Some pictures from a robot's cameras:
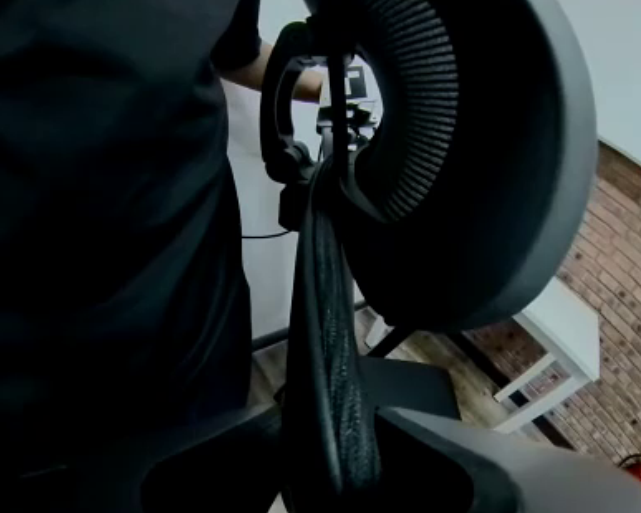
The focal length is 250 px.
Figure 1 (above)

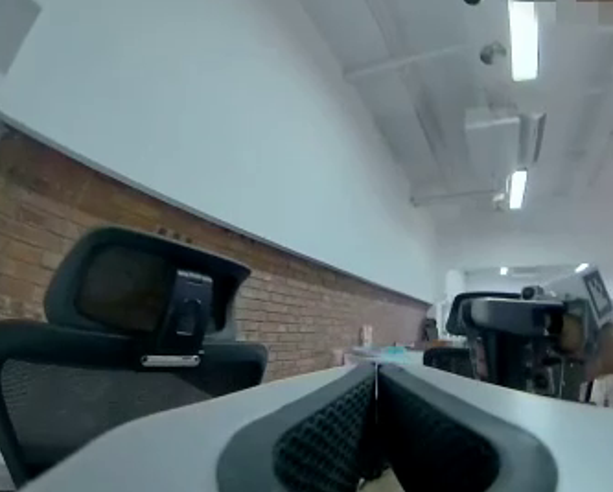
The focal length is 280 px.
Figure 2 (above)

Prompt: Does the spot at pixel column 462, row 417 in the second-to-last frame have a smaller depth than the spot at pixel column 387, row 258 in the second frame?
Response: Yes

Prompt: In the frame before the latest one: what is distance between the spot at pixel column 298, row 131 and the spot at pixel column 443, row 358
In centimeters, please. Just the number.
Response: 147

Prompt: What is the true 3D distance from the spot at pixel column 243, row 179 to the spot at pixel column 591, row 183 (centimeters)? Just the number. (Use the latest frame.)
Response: 524

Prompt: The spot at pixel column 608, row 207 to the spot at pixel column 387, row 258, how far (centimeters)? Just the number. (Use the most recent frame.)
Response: 435

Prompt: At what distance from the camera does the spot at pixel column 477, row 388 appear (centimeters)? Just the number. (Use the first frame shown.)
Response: 123

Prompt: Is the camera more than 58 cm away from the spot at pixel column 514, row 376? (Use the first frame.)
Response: Yes

